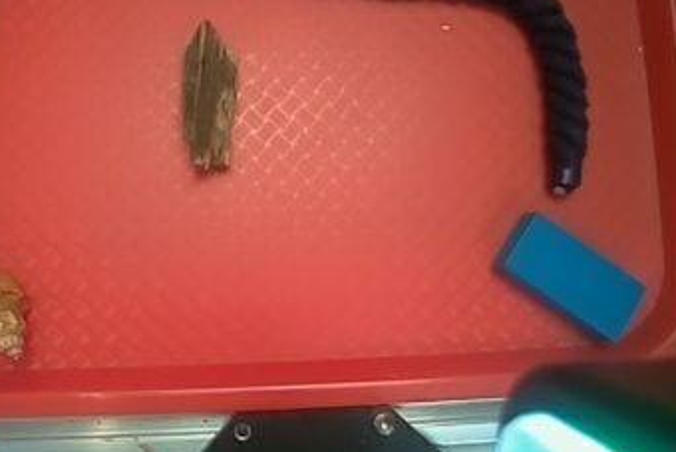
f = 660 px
Length of the wood chip located at (x=211, y=98) (longest side)? Give it in centimeters. Round it. Number only.
6
